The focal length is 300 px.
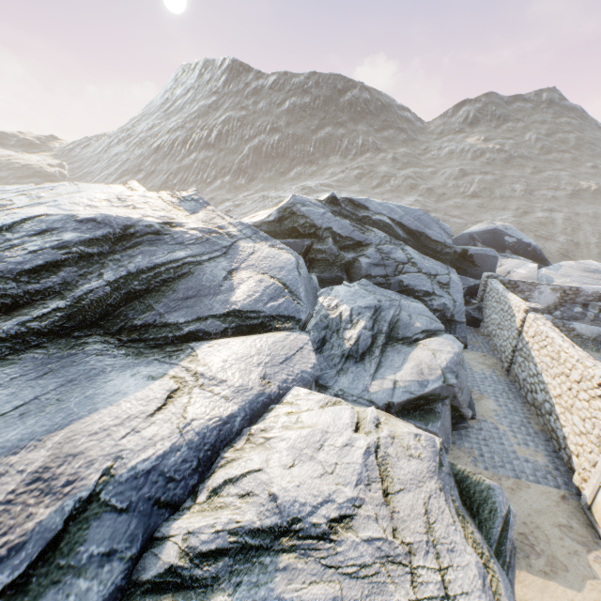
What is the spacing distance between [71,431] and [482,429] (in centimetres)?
1138

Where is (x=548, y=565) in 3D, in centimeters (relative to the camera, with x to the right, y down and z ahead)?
(524, 560, 634)

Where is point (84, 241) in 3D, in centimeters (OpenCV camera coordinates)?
(-642, -174, 891)

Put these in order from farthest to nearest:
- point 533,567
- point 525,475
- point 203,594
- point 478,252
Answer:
point 478,252 → point 525,475 → point 533,567 → point 203,594

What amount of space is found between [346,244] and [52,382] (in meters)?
14.4

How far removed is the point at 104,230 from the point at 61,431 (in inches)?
260

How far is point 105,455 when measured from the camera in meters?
4.85

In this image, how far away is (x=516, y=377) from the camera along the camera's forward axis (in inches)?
498

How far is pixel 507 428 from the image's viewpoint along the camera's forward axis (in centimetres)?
1020

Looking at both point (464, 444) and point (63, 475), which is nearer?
point (63, 475)

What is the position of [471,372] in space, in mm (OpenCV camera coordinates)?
(7713, 3233, 13523)

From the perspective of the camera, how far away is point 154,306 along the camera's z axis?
8.98m

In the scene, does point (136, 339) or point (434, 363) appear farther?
point (434, 363)

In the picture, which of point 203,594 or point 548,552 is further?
point 548,552

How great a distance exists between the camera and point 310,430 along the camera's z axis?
17.6ft

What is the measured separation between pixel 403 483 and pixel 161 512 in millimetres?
3657

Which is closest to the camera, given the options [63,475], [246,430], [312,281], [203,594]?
[203,594]

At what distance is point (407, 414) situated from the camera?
9008 mm

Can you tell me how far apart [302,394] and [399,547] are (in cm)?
319

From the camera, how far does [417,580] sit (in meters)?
3.46

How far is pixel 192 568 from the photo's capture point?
3.91m

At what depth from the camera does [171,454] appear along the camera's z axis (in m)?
5.11

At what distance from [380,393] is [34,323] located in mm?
9299
